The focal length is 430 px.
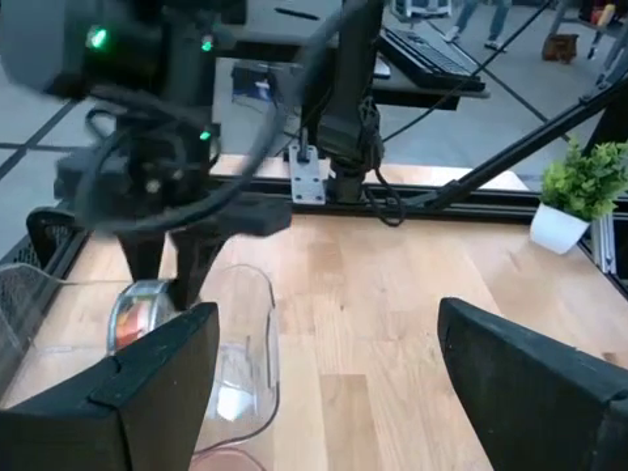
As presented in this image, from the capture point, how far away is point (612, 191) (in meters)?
0.575

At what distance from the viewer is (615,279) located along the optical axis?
60.9 centimetres

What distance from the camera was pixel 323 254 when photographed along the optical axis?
583 mm

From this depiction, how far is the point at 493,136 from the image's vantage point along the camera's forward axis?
9.991ft

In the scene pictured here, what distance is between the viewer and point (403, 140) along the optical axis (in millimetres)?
2837

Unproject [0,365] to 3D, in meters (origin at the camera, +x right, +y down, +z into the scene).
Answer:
(-0.292, 0.121, 0.371)

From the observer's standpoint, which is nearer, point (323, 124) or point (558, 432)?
point (558, 432)

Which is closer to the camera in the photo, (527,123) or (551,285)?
(551,285)

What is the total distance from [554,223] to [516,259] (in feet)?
0.244

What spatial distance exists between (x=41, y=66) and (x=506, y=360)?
0.779 ft

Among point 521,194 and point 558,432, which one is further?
point 521,194

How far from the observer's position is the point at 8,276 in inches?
15.14

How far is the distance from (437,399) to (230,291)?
25.7 cm

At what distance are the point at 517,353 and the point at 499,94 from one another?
4.244 m

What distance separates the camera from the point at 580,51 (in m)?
4.710

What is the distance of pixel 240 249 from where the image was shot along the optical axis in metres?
0.570

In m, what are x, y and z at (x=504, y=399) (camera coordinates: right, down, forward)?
(0.035, 0.031, 0.081)

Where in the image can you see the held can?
(138, 318)
